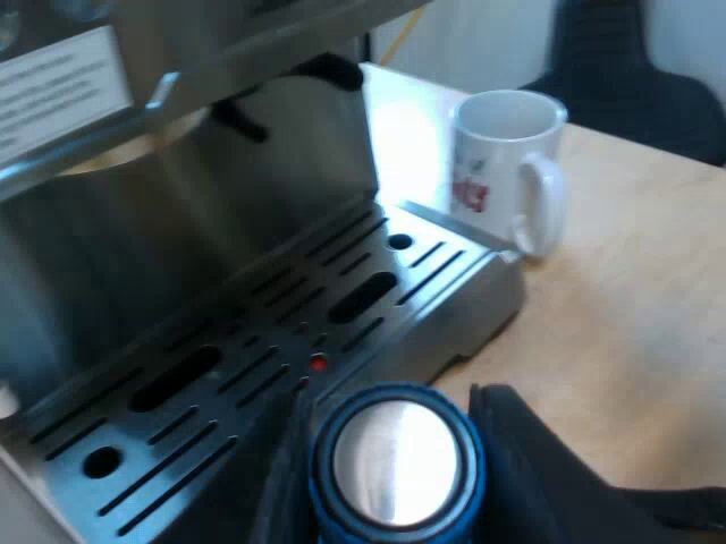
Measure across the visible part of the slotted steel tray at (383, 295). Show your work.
True size ≈ 28.1 cm
Opposite edges: (57, 504), (474, 240)
Size in pixels = sqrt((474 - 57)^2 + (504 - 240)^2) = 494 px
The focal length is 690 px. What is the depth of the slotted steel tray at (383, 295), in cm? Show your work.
Distance = focal length * true size / size in pixels = 690 * 28.1 / 494 = 39.2 cm
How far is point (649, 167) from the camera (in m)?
0.62
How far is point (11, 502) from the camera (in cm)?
31.9
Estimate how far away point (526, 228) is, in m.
0.51
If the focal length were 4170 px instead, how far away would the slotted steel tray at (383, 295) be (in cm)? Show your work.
Distance = focal length * true size / size in pixels = 4170 * 28.1 / 494 = 237.2 cm
